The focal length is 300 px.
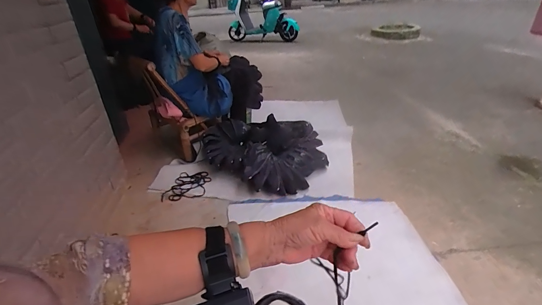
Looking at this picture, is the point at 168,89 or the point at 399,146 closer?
the point at 168,89

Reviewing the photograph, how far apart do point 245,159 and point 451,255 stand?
947mm

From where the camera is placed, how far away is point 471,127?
2.136 meters

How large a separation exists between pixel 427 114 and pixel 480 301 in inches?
57.41

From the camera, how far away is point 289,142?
5.070 ft

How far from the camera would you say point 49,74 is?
0.988m

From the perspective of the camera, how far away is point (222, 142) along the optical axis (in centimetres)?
163.5

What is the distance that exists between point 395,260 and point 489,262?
36.8 cm

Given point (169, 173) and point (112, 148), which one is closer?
point (112, 148)

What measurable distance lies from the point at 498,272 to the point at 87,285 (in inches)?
51.88

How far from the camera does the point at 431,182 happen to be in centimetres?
154.2

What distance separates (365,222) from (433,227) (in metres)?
0.318

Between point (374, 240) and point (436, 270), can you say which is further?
point (374, 240)

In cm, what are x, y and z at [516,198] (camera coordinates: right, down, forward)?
(119.2, 22.2, 147.8)

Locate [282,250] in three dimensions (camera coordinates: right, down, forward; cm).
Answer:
(1.3, 11.5, 35.7)

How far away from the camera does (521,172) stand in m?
1.651

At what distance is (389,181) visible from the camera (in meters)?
1.563

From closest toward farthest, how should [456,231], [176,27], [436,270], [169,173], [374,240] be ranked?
[436,270] → [374,240] → [456,231] → [176,27] → [169,173]

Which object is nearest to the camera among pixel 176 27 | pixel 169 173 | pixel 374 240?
pixel 374 240

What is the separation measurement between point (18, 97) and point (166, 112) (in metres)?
0.810

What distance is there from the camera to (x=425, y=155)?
5.724 feet

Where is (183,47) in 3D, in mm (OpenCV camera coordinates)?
(-456, -546, 1581)

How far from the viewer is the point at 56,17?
3.246 feet
